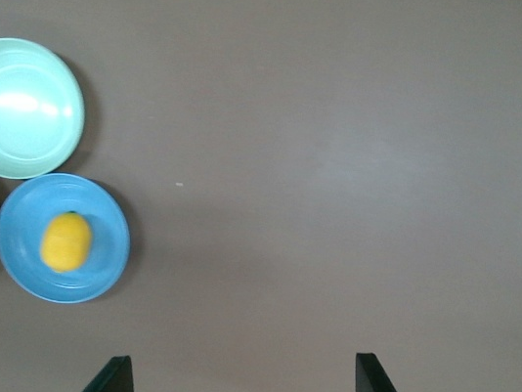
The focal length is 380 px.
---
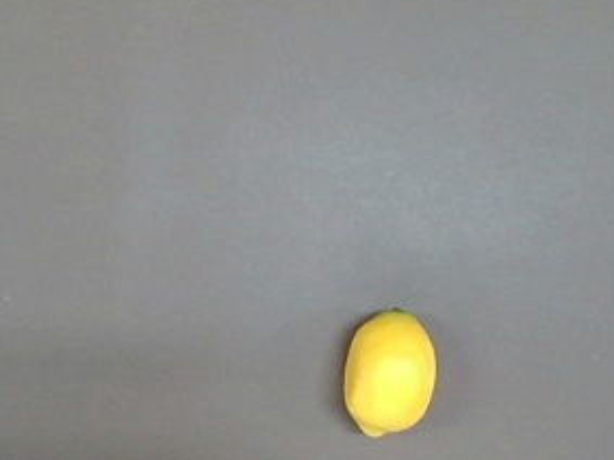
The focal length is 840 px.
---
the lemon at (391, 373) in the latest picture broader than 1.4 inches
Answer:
yes
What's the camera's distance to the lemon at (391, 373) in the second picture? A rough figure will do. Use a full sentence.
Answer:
The lemon at (391, 373) in the second picture appears at a camera distance of 23 inches.
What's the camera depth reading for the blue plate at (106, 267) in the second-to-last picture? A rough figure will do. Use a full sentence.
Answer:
The distance between the camera and the blue plate at (106, 267) in the second-to-last picture comes out to 23 inches.
